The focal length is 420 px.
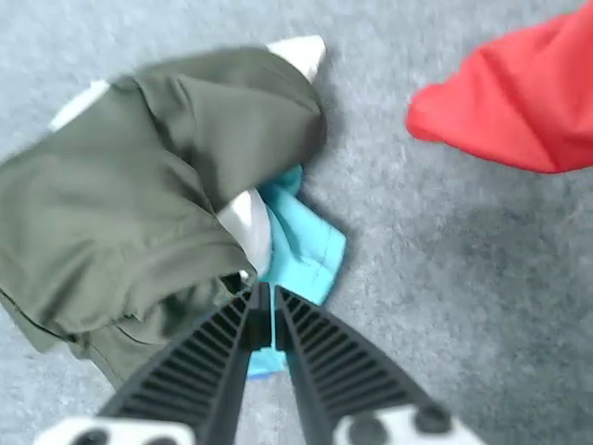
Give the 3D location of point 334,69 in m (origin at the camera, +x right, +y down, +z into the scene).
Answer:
(0.032, -0.122, 0.332)

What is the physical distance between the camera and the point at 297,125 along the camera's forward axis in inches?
10.23

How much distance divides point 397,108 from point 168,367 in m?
0.266

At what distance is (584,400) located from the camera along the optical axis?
9.05 inches

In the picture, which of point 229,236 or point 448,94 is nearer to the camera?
point 229,236

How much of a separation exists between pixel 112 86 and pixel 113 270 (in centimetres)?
11.2

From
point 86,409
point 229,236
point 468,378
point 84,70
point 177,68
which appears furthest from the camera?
point 84,70

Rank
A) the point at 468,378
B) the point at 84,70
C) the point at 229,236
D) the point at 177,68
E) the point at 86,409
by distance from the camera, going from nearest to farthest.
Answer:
the point at 229,236 < the point at 468,378 < the point at 177,68 < the point at 86,409 < the point at 84,70

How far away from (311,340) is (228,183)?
6.17 inches

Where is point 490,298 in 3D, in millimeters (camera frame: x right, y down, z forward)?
(120, 46, 257)

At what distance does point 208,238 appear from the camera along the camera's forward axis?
0.707ft

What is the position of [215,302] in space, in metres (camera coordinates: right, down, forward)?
(-0.050, 0.050, 0.264)

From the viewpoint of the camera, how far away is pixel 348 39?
0.336 metres

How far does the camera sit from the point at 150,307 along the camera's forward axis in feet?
0.776

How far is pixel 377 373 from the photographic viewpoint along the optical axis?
0.090 m

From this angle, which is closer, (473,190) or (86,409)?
(473,190)

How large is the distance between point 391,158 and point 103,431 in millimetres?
263

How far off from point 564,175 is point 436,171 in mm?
77

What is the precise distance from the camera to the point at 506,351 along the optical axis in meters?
0.247

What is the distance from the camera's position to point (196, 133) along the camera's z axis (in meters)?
0.251

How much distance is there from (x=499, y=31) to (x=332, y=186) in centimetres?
16.5

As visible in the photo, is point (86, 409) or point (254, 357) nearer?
point (254, 357)

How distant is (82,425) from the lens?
73mm
